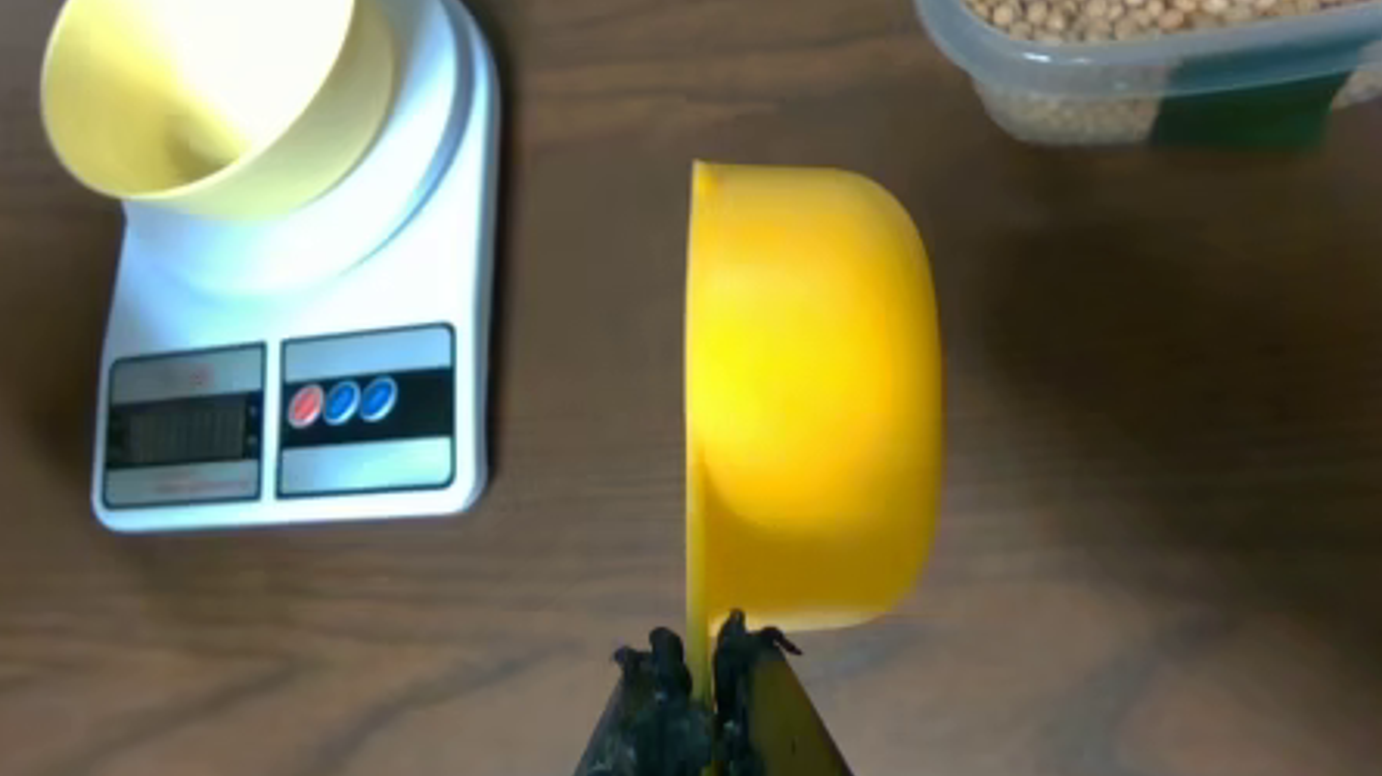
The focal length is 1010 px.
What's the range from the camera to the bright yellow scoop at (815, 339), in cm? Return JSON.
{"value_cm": 10.1}
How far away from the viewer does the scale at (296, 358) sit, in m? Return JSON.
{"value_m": 0.347}
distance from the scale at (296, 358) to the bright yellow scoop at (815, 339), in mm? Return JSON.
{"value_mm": 285}
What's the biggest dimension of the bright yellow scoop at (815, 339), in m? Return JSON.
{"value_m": 0.051}
